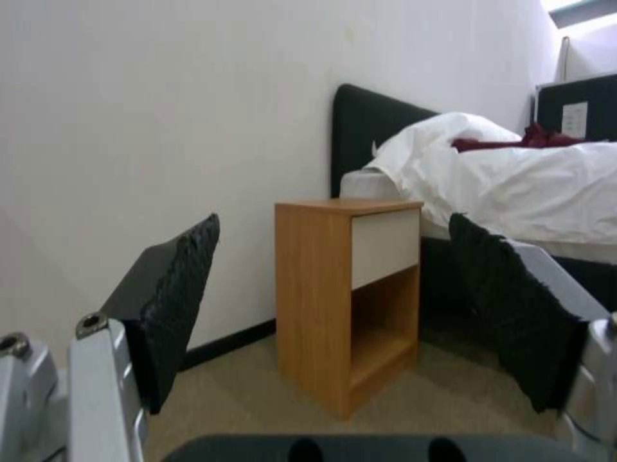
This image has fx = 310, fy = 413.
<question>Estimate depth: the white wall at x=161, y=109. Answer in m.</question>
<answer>0.948 meters.</answer>
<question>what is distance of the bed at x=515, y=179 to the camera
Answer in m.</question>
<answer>0.910 meters.</answer>
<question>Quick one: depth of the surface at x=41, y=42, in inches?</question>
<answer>29.8 inches.</answer>
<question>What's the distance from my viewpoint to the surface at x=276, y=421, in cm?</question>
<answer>83.4 centimeters.</answer>
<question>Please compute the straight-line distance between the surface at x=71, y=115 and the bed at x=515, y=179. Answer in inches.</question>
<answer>48.5 inches.</answer>
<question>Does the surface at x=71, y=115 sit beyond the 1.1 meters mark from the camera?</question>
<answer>No.</answer>
